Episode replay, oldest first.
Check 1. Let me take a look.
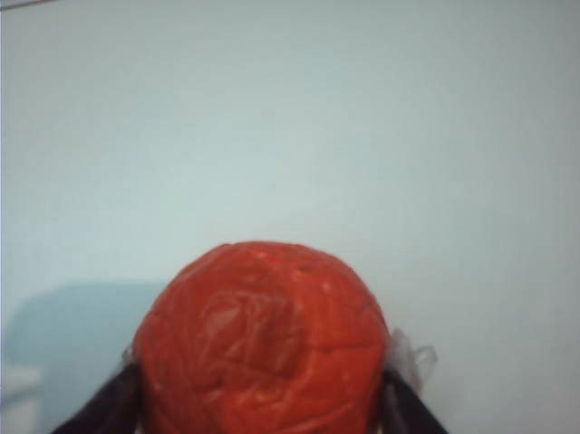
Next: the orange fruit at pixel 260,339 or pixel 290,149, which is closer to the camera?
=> The orange fruit at pixel 260,339, it seems.
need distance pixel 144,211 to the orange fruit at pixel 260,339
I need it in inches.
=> approx 4.1 inches
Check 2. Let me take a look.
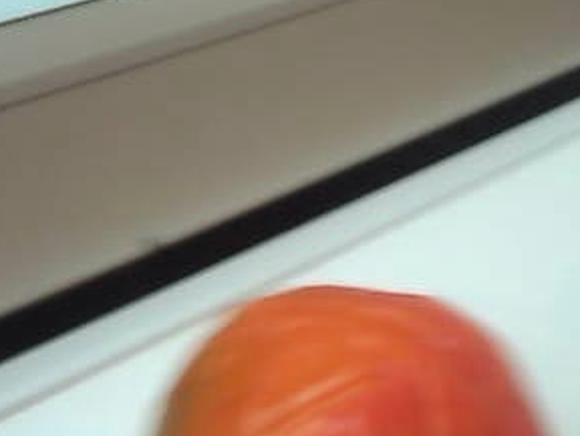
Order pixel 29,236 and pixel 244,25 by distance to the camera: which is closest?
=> pixel 29,236
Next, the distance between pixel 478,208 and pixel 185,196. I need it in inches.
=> Straight line: 3.4 inches.
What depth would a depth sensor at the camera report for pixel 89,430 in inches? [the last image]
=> 8.4 inches, roughly.
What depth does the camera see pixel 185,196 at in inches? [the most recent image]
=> 10.7 inches.
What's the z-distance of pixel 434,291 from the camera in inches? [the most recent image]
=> 9.8 inches or so.
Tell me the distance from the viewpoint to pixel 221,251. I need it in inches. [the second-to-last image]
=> Roughly 4.1 inches from the viewpoint.
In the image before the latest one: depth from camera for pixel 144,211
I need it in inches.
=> The camera is 6.6 inches from pixel 144,211.
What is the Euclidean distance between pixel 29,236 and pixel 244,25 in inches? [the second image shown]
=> Roughly 4.9 inches.
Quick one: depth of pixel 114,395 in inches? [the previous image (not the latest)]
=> It's roughly 3.3 inches from the lens.
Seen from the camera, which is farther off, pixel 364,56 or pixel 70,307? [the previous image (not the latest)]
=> That's pixel 364,56.
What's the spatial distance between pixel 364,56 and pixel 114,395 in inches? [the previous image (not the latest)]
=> Looks like 9.1 inches.
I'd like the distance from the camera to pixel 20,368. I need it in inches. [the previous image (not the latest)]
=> Around 5.1 inches.
